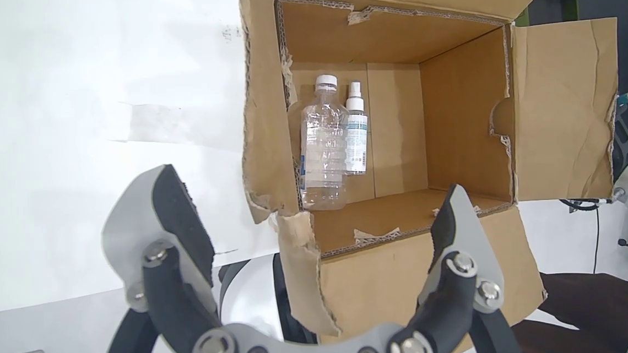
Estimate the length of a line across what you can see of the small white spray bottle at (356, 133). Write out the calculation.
Real size ≈ 13.8 cm
Opposite edges: (356, 174), (357, 81)
Size in pixels = √((357 − 356)² + (174 − 81)²) = 93 px
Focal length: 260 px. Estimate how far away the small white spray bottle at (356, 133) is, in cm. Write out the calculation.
Distance = focal length × real size / size in pixels = 260 × 13.8 / 93 = 38.6 cm
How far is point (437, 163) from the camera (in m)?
0.453
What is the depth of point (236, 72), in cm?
35.6
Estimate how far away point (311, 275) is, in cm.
13.1
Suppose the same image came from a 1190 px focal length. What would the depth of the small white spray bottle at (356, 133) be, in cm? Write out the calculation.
Distance = focal length × real size / size in pixels = 1190 × 13.8 / 93 = 176.6 cm
